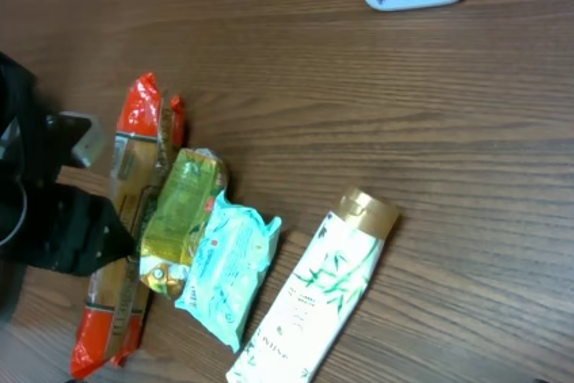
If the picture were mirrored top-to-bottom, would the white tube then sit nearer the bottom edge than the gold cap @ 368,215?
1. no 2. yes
1
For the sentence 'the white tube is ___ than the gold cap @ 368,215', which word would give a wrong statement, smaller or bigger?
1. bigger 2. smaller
2
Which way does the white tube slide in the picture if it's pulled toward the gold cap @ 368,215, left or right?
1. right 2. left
1
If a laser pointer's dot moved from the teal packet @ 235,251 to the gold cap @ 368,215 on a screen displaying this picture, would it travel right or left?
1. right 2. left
1
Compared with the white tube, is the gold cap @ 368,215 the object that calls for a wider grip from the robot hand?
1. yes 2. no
2
